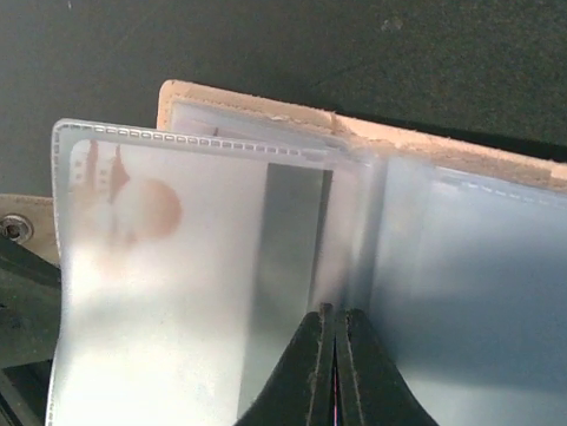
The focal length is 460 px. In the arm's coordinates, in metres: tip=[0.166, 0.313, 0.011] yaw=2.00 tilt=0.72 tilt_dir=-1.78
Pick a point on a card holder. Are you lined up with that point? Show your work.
Card holder: at (540, 280)
Spot straight below the gripper: (350, 327)
Offset right in the picture ≈ 0.039 m
Offset up in the picture ≈ 0.017 m
Picture right, in the arm's axes = (cos(yaw), sin(yaw)) = (cos(2.00), sin(2.00)) = (-0.416, 0.909)
Picture up, in the arm's axes = (-sin(yaw), cos(yaw)) = (-0.909, -0.416)
Move = offset right × picture right + offset up × picture up = 0.039 × (-0.416, 0.909) + 0.017 × (-0.909, -0.416) = (-0.032, 0.028) m
Goal = tip + move = (0.166, 0.313) + (-0.032, 0.028) = (0.134, 0.341) m
Distance to move = √((-0.032)² + 0.028²) = 0.043 m
Lined up (within 0.02 m)? 0.043 ≥ 0.02, so no
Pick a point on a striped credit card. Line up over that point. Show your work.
Striped credit card: at (287, 233)
Spot straight below the gripper: (350, 327)
Offset right in the picture ≈ -0.004 m
Offset up in the picture ≈ 0.023 m
Picture right, in the arm's axes = (cos(yaw), sin(yaw)) = (cos(2.00), sin(2.00)) = (-0.416, 0.909)
Picture up, in the arm's axes = (-sin(yaw), cos(yaw)) = (-0.909, -0.416)
Move = offset right × picture right + offset up × picture up = -0.004 × (-0.416, 0.909) + 0.023 × (-0.909, -0.416) = (-0.019, -0.013) m
Goal = tip + move = (0.166, 0.313) + (-0.019, -0.013) = (0.147, 0.300) m
Distance to move = √((-0.019)² + (-0.013)²) = 0.023 m
Lined up to begin with (within 0.02 m)? 0.023 ≥ 0.02, so no
